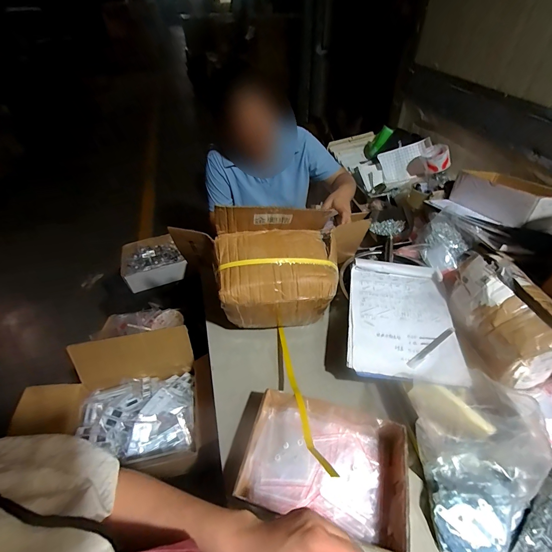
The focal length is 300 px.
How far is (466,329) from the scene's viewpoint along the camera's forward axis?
0.62 meters

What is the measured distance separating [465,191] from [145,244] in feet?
3.67

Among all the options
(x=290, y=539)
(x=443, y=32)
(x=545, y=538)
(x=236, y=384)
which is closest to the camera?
(x=290, y=539)

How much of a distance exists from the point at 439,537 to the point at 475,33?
1.34 m

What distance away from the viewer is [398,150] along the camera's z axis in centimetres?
118.7

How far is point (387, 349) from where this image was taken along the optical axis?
60.2 centimetres

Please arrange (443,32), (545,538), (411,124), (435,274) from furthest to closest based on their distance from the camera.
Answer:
(411,124) → (443,32) → (435,274) → (545,538)

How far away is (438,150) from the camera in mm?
1088

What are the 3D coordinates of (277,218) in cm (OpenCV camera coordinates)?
(0.3, -11.6, 61.5)

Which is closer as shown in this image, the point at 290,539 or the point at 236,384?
the point at 290,539

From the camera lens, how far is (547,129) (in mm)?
802

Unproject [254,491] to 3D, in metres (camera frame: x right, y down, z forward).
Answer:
(-0.034, 0.348, 0.492)

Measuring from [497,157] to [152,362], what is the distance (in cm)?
117.8

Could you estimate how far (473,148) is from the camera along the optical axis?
100.5cm

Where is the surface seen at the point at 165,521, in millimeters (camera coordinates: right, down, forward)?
(-120, 267, 331)

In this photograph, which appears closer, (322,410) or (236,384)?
(322,410)

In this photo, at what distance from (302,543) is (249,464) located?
0.642ft

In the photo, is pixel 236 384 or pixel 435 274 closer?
pixel 236 384

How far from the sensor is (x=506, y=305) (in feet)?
1.86

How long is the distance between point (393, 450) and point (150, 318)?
2.780 feet

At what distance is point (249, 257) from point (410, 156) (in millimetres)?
911

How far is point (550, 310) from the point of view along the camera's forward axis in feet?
1.82

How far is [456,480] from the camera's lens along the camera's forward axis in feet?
1.60
